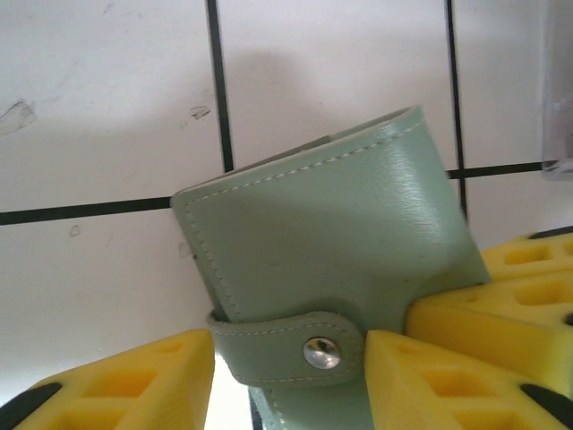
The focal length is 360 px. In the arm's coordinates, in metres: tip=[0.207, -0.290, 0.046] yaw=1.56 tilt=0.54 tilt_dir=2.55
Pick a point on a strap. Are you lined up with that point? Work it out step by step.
Strap: at (260, 333)
Where the gripper would land: (290, 346)
Gap right in the picture ≈ -0.007 m
Gap up in the picture ≈ 0.003 m
Picture right, in the arm's axes = (cos(yaw), sin(yaw)) = (cos(1.56), sin(1.56)) = (0.011, 1.000)
Picture up, in the arm's axes = (-sin(yaw), cos(yaw)) = (-1.000, 0.011)
Move = gap right * picture right + gap up * picture up = -0.007 * (0.011, 1.000) + 0.003 * (-1.000, 0.011) = (-0.003, -0.007) m
Target = tip + move = (0.207, -0.290) + (-0.003, -0.007) = (0.204, -0.297) m
Distance to move = sqrt((-0.003)^2 + (-0.007)^2) = 0.008 m
Lined up (within 0.02 m)? 0.008 < 0.02, so yes
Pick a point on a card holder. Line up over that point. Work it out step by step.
Card holder: at (331, 233)
Where the gripper would land: (290, 346)
Gap right in the picture ≈ 0.006 m
Gap up in the picture ≈ 0.030 m
Picture right, in the arm's axes = (cos(yaw), sin(yaw)) = (cos(1.56), sin(1.56)) = (0.011, 1.000)
Picture up, in the arm's axes = (-sin(yaw), cos(yaw)) = (-1.000, 0.011)
Move = gap right * picture right + gap up * picture up = 0.006 * (0.011, 1.000) + 0.030 * (-1.000, 0.011) = (-0.030, 0.006) m
Target = tip + move = (0.207, -0.290) + (-0.030, 0.006) = (0.177, -0.284) m
Distance to move = sqrt((-0.030)^2 + 0.006^2) = 0.031 m
Lined up already (within 0.02 m)? 0.031 >= 0.02, so no
